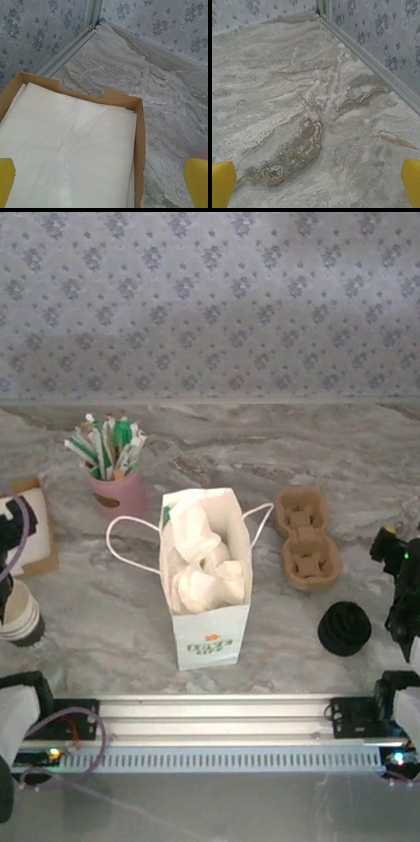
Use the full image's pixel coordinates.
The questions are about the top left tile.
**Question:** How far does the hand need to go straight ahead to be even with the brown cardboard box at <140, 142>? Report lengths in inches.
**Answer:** 5.3

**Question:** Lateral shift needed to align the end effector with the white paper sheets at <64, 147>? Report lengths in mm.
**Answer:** left by 49

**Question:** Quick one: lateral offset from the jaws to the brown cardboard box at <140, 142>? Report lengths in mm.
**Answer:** right by 62

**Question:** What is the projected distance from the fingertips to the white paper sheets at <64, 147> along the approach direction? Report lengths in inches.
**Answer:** 4.9

